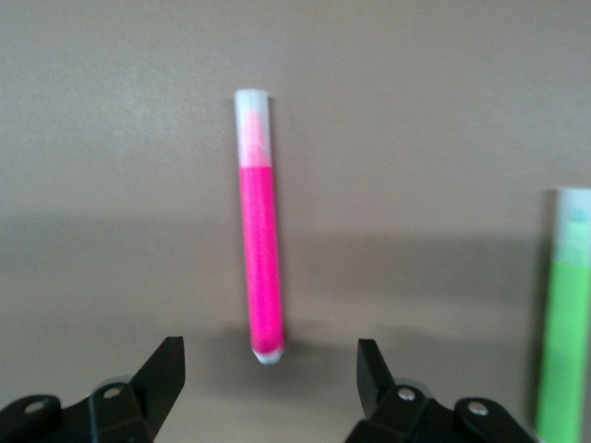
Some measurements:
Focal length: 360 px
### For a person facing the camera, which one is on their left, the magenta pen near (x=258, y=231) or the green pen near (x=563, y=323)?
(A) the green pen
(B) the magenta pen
A

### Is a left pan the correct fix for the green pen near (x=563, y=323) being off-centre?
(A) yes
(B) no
B

